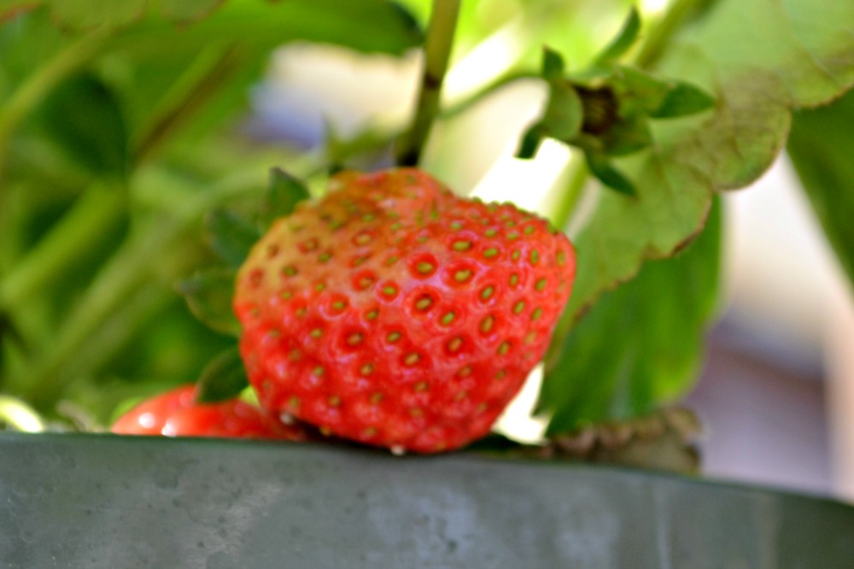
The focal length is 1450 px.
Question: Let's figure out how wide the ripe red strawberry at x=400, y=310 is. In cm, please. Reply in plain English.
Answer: I'd estimate 3.1 centimeters.

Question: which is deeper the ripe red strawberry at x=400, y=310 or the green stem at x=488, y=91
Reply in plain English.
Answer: It's the green stem.

